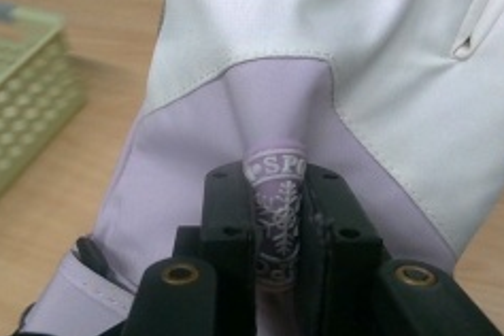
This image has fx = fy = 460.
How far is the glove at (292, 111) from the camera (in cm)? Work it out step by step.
Actual span ≈ 9.1 cm
Opposite edges: (156, 58), (498, 193)
Span in pixels = sqrt((498 - 156)^2 + (193 - 58)^2) = 368 px
Depth = focal length * actual span / span in pixels = 460 * 9.1 / 368 = 11.4 cm
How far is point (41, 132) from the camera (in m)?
0.395
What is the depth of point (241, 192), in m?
0.092
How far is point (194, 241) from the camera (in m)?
0.085
